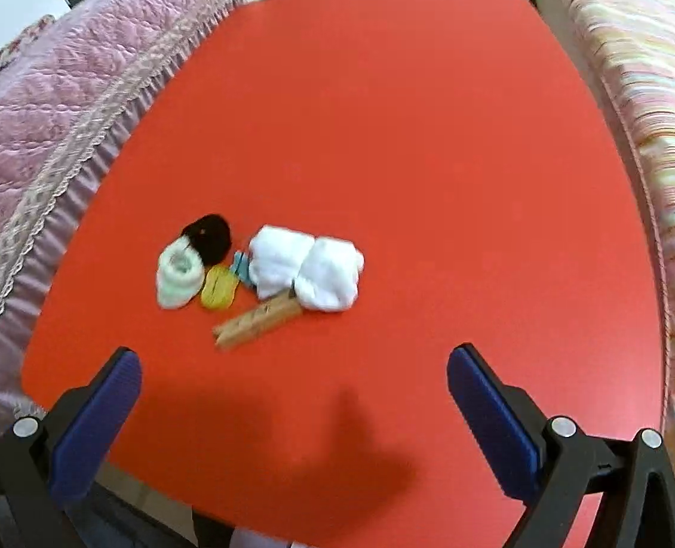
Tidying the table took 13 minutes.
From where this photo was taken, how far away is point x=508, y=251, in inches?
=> Approximately 8.6 inches.
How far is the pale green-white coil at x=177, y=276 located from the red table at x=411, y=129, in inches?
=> Approximately 8.5 inches.
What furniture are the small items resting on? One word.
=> Table
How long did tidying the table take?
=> Tidying the table took 13 minutes.
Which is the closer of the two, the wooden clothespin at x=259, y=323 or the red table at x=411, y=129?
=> The wooden clothespin.
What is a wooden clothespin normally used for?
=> It is used to hang laundry on a line.
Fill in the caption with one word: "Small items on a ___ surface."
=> Red
